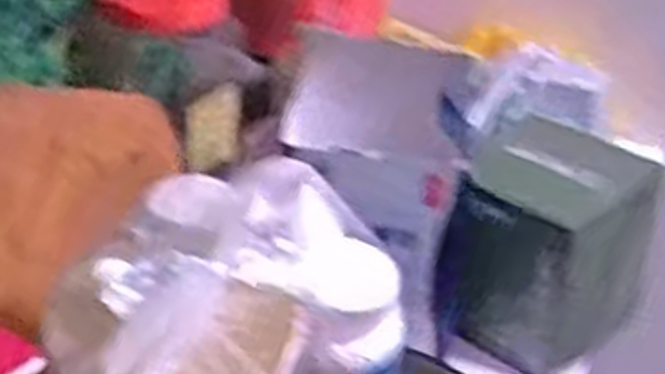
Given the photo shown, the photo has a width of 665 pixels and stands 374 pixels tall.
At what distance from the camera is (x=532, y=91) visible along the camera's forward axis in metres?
0.933

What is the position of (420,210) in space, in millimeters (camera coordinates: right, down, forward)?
(51, 14, 740)

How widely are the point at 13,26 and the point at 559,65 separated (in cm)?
39.4

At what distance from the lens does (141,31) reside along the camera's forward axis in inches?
34.83

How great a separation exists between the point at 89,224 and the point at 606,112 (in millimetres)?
470

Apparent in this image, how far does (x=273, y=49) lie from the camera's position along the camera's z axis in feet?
3.444

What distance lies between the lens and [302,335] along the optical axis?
0.498 metres

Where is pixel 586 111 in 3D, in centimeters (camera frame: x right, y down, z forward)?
(18.8, -5.7, 94.3)

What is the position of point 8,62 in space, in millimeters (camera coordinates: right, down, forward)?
(-224, -86, 841)

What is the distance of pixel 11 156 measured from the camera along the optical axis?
2.041 ft

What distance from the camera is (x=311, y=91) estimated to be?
754mm

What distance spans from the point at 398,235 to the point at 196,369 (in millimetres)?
305

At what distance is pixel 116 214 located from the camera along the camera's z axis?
682 mm

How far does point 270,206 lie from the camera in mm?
540

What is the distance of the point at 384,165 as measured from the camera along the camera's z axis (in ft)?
2.404
